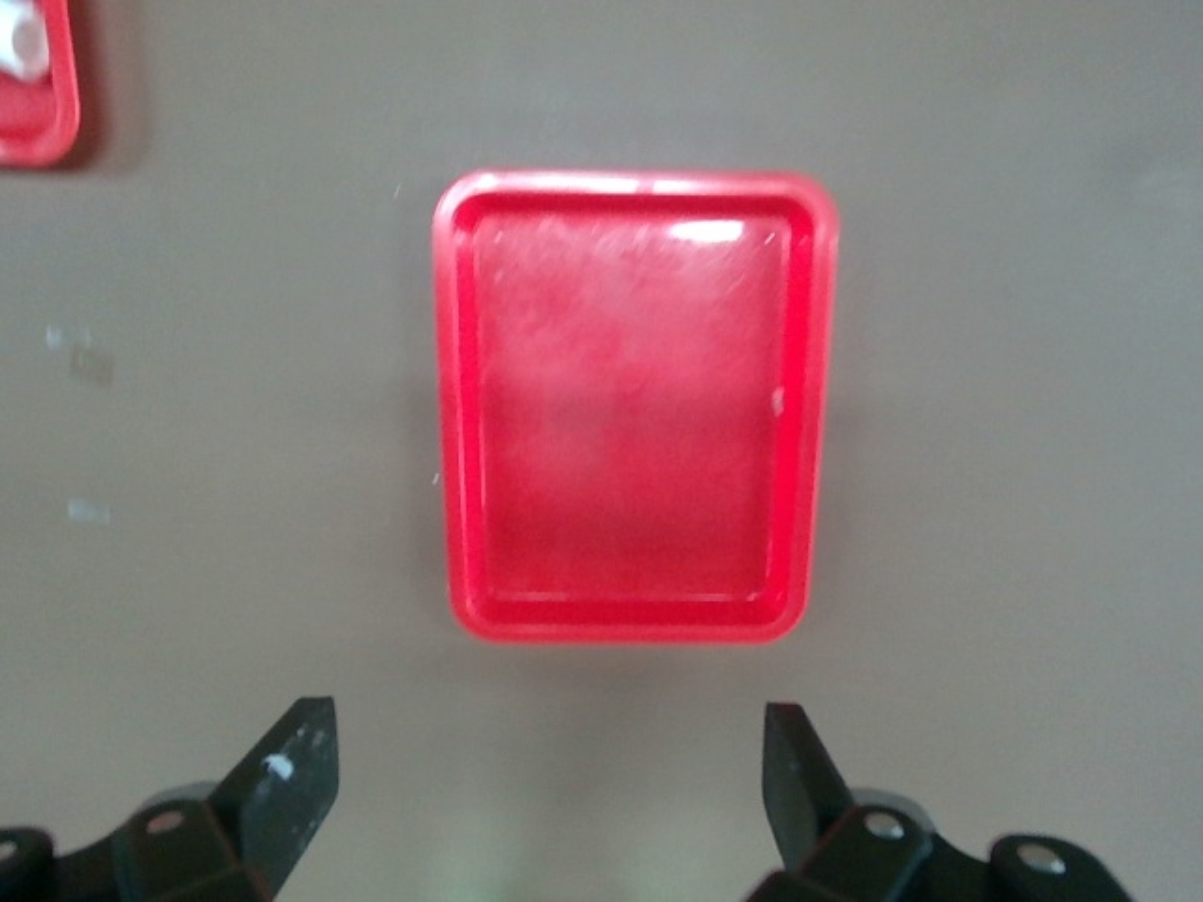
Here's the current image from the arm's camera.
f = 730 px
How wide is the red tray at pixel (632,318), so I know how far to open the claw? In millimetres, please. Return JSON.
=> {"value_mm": 265}
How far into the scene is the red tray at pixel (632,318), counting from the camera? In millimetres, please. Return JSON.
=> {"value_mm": 520}
